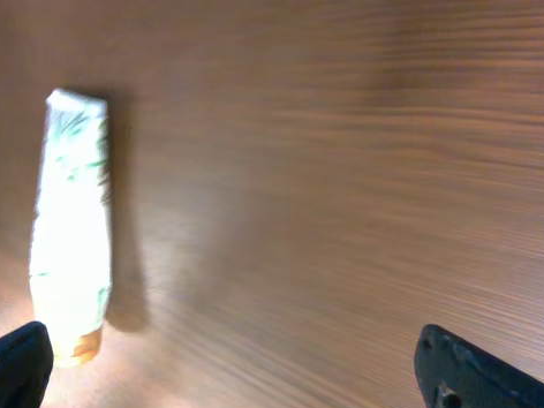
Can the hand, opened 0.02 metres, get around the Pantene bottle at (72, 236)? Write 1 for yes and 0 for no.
0
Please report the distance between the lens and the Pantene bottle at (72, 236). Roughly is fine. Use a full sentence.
The estimated depth of the Pantene bottle at (72, 236) from the camera is 28 centimetres.
